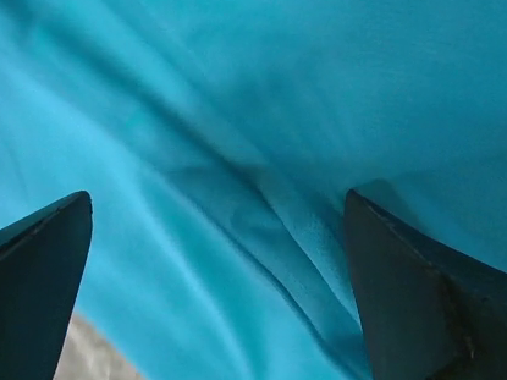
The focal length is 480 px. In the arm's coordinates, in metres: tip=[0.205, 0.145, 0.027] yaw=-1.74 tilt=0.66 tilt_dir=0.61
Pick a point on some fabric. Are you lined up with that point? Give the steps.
Fabric: pixel (211, 43)
Where the gripper would land if lowered straight down: (244, 179)
Error right in the image ~ -0.012 m
Error up in the image ~ 0.046 m
Image right, in the arm's axes = (cos(yaw), sin(yaw)) = (cos(-1.74), sin(-1.74)) = (-0.168, -0.986)
Image up, in the arm's axes = (-sin(yaw), cos(yaw)) = (0.986, -0.168)
Move = error right * image right + error up * image up = -0.012 * (-0.168, -0.986) + 0.046 * (0.986, -0.168) = (0.047, 0.004) m
Target = tip + move = (0.205, 0.145) + (0.047, 0.004) = (0.252, 0.149) m
Distance to move = sqrt(0.047**2 + 0.004**2) = 0.047 m
Lined up (within 0.02 m)? 0.047 >= 0.02, so no
